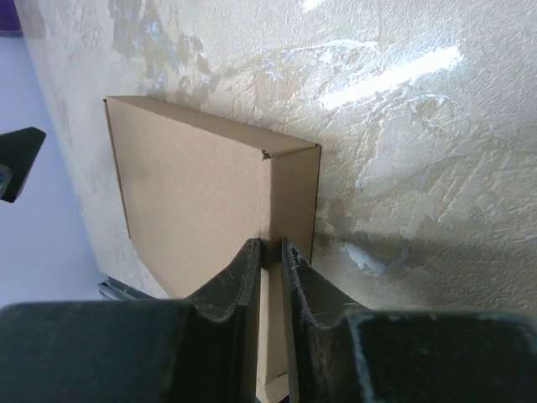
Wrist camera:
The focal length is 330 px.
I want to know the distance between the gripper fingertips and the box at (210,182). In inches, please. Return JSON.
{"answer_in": 1.8}
